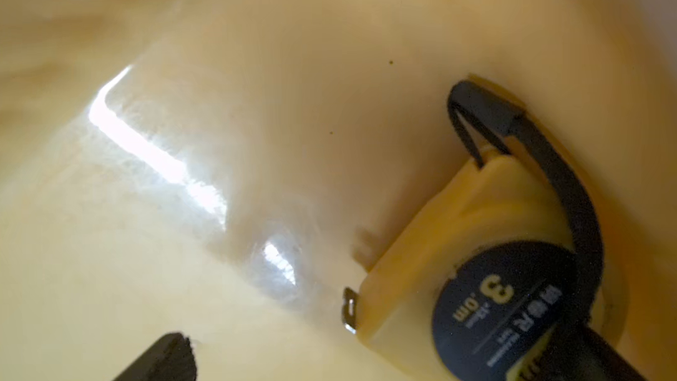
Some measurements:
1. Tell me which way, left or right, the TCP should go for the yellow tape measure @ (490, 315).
Right, as far as I can tell.
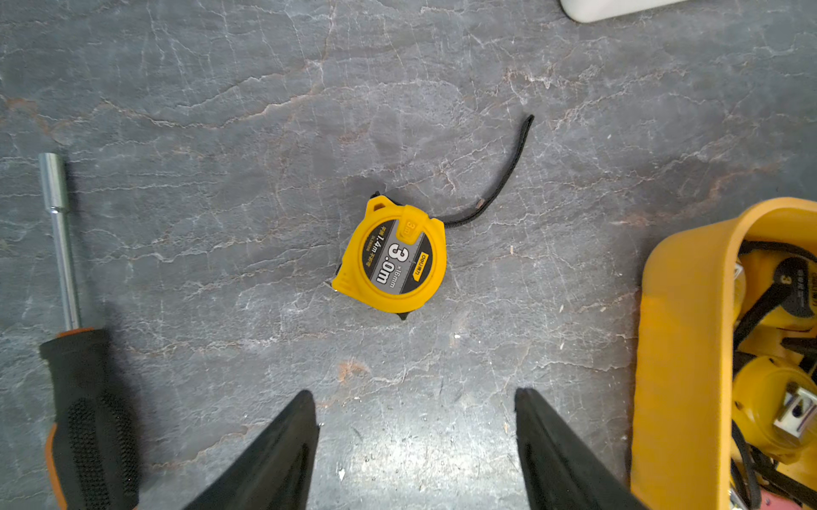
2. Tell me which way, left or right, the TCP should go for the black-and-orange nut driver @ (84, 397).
Left, as far as I can tell.
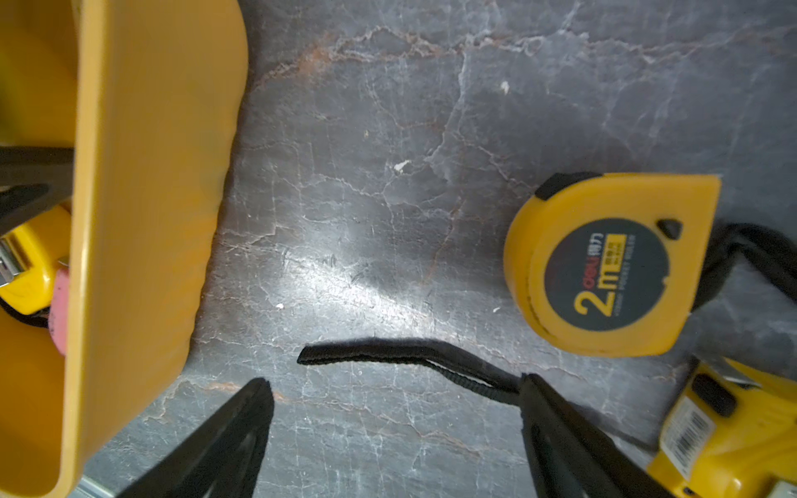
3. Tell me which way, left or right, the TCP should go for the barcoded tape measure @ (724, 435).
Right, as far as I can tell.
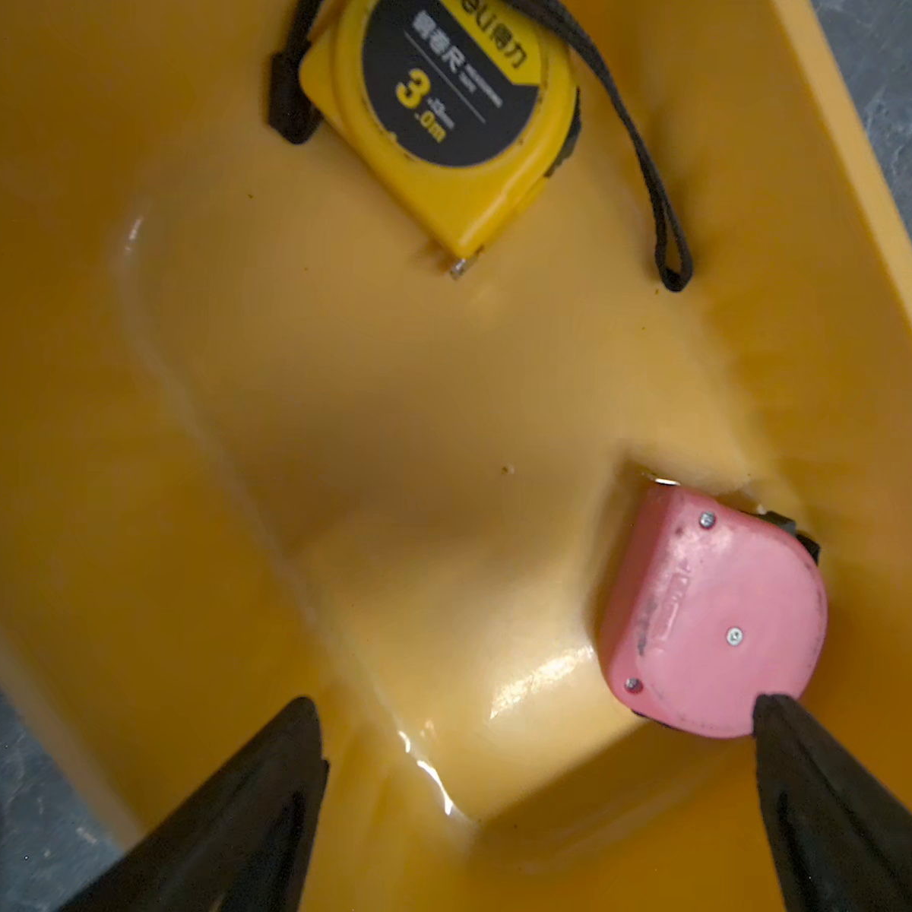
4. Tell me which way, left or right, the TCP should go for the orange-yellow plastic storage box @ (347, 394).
Left, as far as I can tell.
